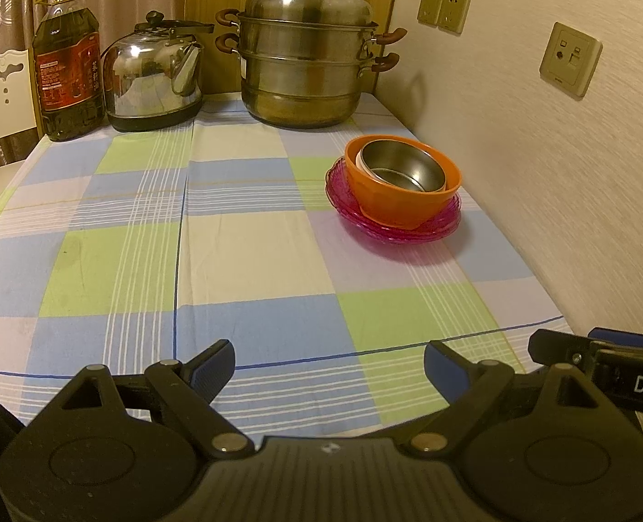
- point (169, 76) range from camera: 54.6 centimetres.
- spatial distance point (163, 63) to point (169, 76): 3.3 centimetres.
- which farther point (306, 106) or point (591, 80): Point (306, 106).
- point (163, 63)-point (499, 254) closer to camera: Point (499, 254).
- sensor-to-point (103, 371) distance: 8.0 centimetres.
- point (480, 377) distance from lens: 8.8 centimetres.
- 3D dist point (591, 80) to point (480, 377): 43.5 centimetres.
